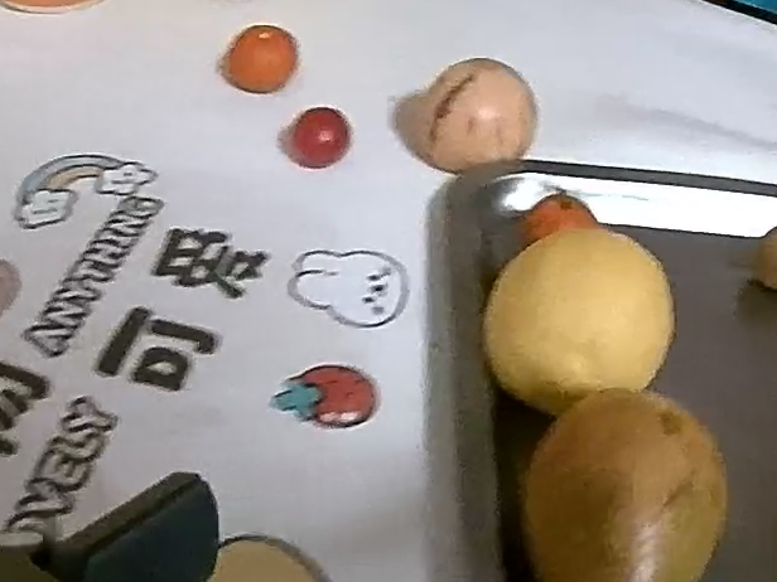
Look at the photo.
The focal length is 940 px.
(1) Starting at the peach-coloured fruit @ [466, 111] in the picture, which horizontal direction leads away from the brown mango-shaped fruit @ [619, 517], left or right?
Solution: left
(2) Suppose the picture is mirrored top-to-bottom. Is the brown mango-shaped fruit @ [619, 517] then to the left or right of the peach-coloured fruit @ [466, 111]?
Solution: right
